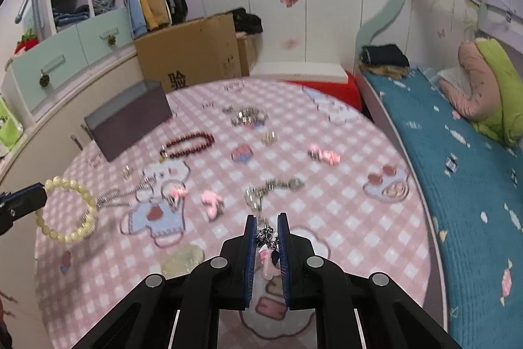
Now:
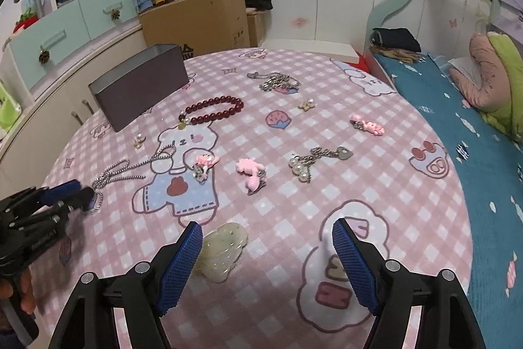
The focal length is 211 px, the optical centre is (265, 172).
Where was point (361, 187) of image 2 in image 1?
[307, 215]
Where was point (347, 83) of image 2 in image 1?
[314, 112]
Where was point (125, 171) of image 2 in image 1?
[115, 199]
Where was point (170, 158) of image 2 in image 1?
[151, 188]
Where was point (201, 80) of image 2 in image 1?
[182, 115]
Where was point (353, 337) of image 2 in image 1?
[288, 346]
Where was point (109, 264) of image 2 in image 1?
[101, 274]
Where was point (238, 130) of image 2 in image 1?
[207, 164]
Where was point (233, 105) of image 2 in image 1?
[205, 141]
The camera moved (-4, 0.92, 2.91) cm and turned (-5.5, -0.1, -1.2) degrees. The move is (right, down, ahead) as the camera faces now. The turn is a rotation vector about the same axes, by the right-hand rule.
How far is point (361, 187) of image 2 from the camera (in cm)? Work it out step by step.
Same point in image 1: (307, 215)
Lens distortion: too large to triangulate
Depth ≈ 15.9 cm
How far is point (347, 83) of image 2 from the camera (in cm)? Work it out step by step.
Same point in image 1: (314, 112)
Lens distortion: too large to triangulate
Depth ≈ 26.3 cm
